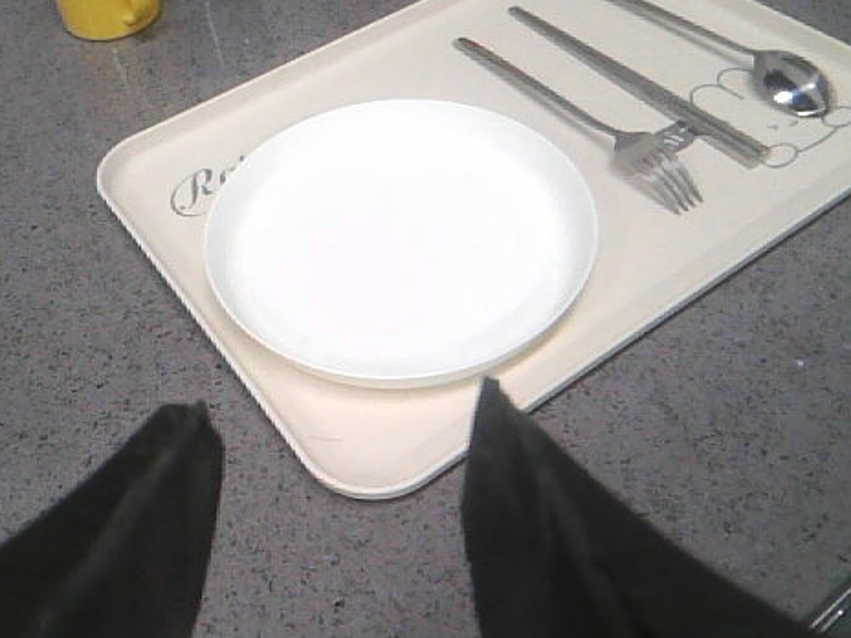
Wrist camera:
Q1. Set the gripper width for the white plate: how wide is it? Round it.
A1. 7 in

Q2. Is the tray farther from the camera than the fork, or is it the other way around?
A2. The fork

